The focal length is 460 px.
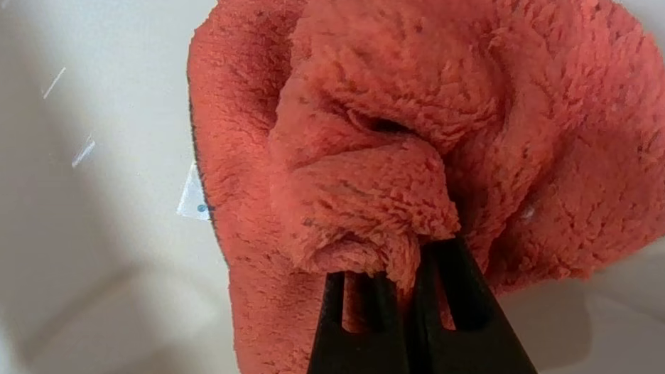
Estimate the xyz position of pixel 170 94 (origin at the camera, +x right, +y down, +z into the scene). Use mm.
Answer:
(-54, -31, 157)

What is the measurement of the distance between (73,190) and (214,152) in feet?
0.286

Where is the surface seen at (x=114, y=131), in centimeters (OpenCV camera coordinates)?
(-8.0, -2.0, 17.3)

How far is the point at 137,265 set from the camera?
189 millimetres

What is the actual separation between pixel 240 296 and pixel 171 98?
0.075 meters

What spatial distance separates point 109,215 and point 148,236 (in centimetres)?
1.6

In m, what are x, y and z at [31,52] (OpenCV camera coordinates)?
(-0.104, -0.046, 0.166)

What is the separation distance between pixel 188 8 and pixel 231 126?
0.049 m

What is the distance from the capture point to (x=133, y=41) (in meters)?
0.156

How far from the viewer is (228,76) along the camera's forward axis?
11.6 centimetres

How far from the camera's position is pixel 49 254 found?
0.560 ft

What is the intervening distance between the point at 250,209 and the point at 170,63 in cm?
6.6

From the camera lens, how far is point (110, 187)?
0.592 ft

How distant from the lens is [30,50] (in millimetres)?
166

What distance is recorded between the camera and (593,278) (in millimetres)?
117

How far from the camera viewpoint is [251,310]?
0.119 m

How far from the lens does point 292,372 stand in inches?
4.62

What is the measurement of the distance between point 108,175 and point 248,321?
0.095 m
